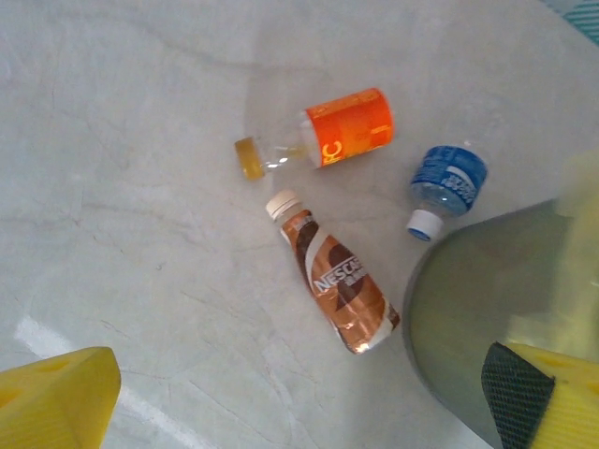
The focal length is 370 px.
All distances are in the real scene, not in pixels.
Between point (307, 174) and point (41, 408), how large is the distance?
339 millimetres

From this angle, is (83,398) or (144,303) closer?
(83,398)

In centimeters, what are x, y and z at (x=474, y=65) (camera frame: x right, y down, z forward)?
(21.6, -19.2, 43.8)

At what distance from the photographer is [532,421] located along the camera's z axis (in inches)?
2.98

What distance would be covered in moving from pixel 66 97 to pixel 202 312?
0.254 metres

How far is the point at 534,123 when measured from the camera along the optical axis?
44.0 cm

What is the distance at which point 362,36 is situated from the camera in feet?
1.382

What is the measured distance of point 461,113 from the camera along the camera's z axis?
16.79 inches

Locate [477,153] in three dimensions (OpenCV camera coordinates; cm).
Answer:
(21.1, -8.3, 42.2)

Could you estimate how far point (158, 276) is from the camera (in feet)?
1.160

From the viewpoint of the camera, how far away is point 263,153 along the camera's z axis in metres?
0.386

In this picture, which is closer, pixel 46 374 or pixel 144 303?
pixel 46 374

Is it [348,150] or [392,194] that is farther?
[392,194]

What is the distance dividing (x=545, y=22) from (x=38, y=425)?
2.007ft

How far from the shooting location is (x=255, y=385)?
0.353m

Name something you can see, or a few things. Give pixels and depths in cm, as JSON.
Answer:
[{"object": "bin", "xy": [487, 319], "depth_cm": 24.2}]

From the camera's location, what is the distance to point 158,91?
1.241 ft

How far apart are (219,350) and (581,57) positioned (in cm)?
56.0
